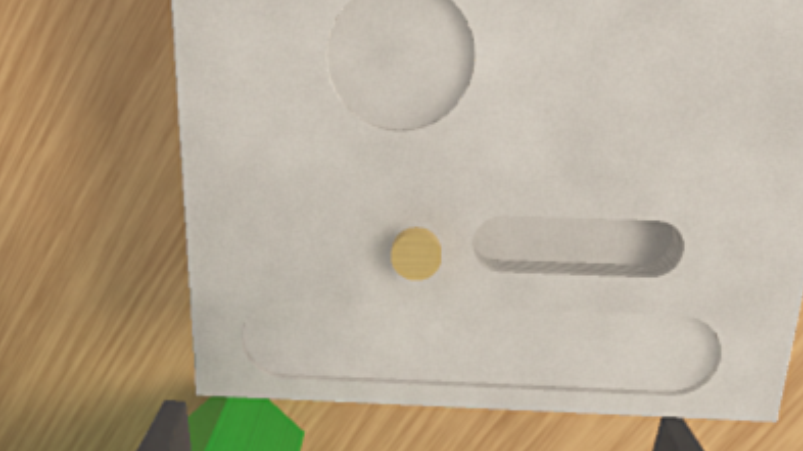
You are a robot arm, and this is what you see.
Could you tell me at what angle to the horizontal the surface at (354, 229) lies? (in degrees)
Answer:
0
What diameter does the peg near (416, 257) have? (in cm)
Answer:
1.6
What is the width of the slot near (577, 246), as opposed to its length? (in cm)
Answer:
1.9
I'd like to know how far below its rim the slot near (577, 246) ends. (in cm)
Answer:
1.1
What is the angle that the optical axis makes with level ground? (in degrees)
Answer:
71
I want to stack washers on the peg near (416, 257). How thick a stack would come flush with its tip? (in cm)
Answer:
0.6
